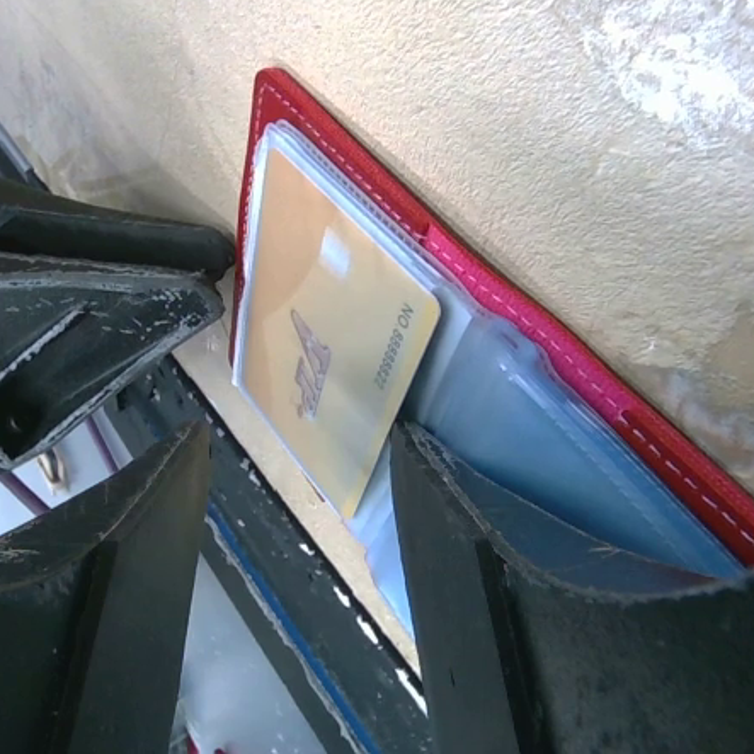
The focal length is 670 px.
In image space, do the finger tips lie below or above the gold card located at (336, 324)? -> Below.
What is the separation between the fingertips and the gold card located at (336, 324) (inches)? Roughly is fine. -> About 1in.
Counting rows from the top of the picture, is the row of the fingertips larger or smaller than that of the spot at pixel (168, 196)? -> Larger.
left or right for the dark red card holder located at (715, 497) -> Right.
